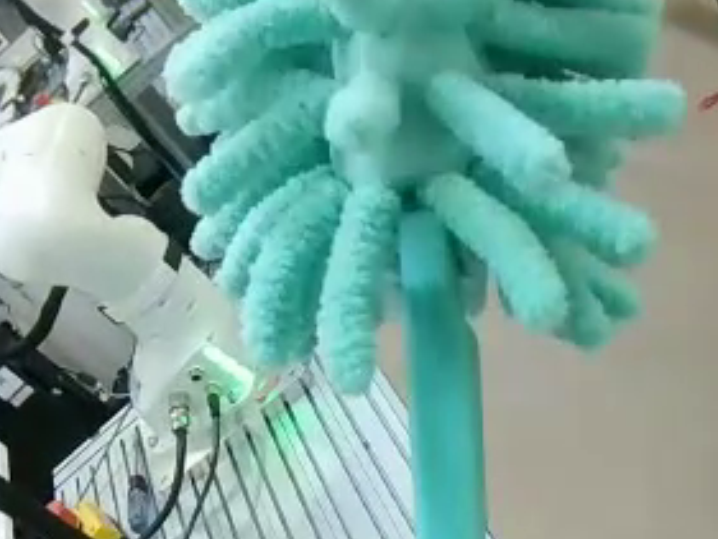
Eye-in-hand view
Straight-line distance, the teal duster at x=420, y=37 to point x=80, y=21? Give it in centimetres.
250.8 cm.

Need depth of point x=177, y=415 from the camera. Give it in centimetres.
108.3 cm.

